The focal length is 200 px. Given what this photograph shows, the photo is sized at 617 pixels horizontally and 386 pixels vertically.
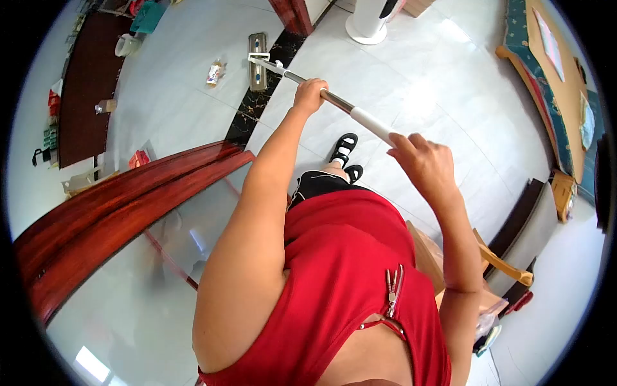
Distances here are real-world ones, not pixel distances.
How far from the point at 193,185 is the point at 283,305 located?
0.733m

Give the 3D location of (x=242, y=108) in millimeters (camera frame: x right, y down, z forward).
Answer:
(-466, -521, 1263)

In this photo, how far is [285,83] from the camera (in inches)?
46.29

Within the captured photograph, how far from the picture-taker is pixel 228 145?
1315mm

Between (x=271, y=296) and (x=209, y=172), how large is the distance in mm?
864

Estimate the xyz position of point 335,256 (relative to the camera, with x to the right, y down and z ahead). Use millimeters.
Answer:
(33, 90, 230)

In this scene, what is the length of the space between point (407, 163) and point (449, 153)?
71mm

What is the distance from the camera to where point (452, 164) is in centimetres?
23.8

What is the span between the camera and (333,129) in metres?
1.292

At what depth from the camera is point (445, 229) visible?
0.252 meters

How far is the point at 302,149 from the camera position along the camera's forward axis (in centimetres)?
130.2

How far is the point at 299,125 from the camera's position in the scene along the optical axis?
0.430 m

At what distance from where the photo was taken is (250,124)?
1.292 metres

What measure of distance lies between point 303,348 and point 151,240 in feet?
1.855

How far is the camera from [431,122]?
1129 mm

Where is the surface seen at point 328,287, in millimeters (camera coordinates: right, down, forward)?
(21, 112, 189)

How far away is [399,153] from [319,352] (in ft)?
0.922
